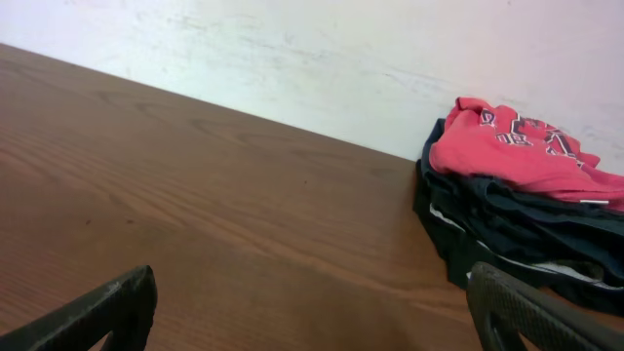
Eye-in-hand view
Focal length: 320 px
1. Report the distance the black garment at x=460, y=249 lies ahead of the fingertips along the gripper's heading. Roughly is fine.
9 in
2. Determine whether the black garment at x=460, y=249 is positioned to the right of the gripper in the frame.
Yes
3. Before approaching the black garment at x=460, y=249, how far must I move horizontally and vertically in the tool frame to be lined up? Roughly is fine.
Right 7 in and down 6 in
